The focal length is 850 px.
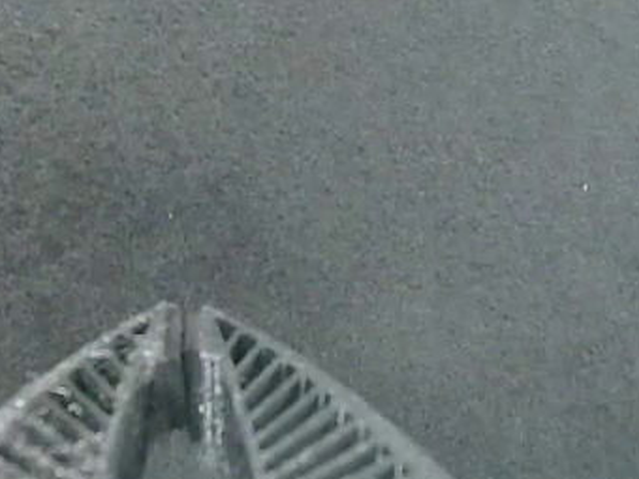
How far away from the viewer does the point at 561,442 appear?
0.18 m

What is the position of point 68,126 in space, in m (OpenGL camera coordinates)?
(-0.056, 0.025, -0.187)

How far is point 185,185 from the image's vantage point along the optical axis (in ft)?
0.62

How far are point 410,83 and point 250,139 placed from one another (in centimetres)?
4.7

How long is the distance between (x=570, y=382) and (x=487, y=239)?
3.6cm

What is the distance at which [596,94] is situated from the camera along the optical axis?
231 millimetres

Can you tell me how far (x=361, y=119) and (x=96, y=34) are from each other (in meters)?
0.07

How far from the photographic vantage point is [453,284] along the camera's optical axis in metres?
0.19

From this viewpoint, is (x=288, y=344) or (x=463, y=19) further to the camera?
(x=463, y=19)

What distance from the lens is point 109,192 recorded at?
18.3 cm

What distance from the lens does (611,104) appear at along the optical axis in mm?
231

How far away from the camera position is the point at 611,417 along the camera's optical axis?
0.620ft

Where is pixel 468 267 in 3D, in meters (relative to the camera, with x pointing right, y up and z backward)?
(0.033, -0.006, -0.196)

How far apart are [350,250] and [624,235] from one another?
0.228 ft

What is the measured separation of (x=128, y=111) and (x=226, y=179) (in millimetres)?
28

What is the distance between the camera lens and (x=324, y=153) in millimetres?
201

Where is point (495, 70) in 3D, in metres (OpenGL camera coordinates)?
(0.046, 0.044, -0.226)

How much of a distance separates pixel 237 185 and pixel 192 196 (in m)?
0.01

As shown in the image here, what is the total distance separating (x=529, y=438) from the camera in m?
0.18
